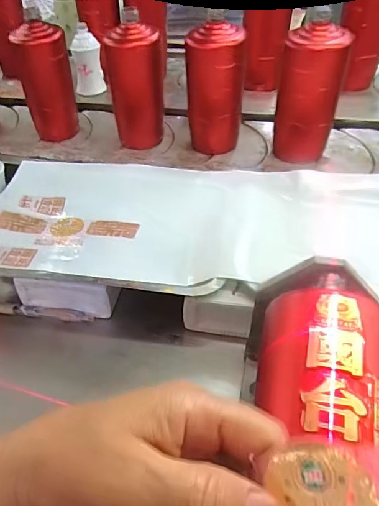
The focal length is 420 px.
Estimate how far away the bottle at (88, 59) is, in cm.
79.9
